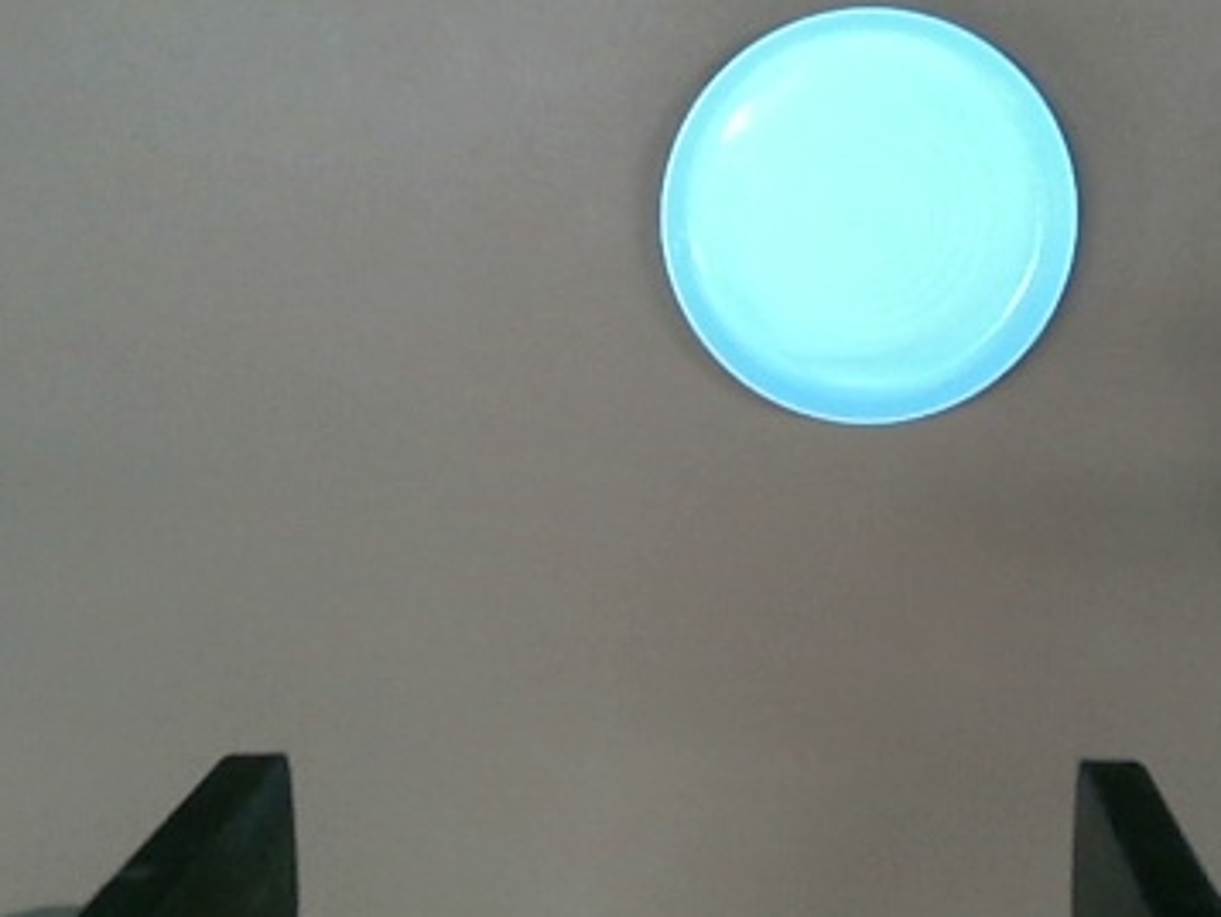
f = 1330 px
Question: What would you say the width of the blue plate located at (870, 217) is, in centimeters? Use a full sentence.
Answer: Width-wise, the blue plate located at (870, 217) comes in at 18.7 cm.

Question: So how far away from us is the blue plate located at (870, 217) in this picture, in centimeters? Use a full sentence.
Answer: From the viewpoint of this photo, the blue plate located at (870, 217) is 60.3 cm away.

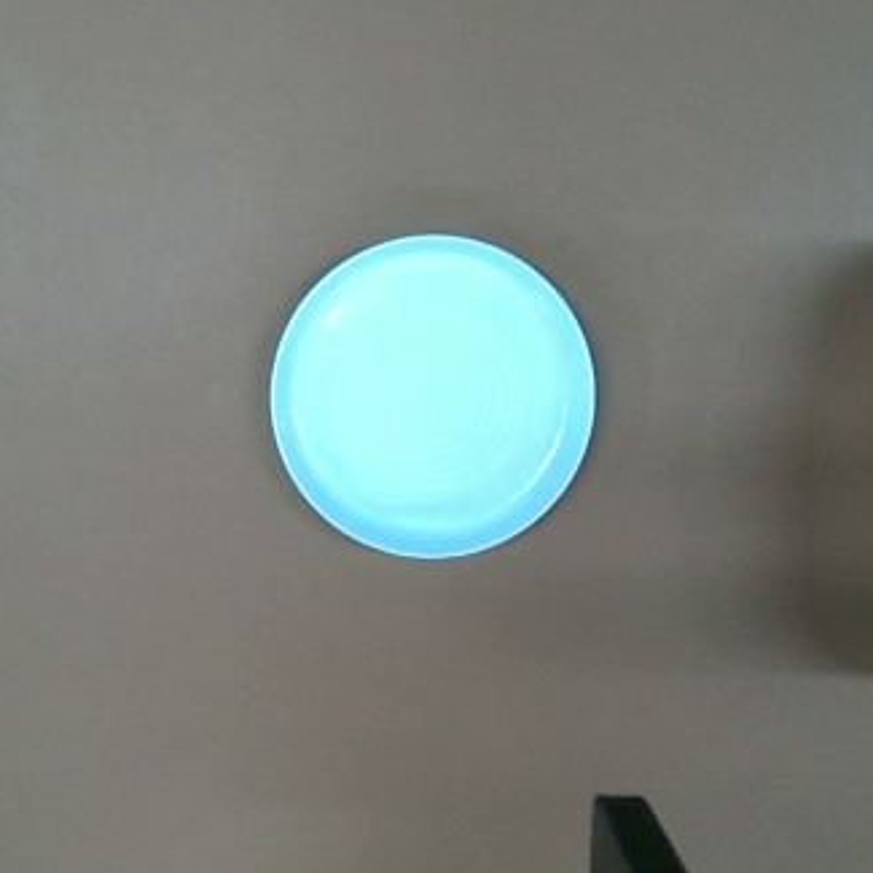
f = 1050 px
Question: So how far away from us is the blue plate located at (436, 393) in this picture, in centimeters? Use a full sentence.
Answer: From the viewpoint of this photo, the blue plate located at (436, 393) is 60.7 cm away.

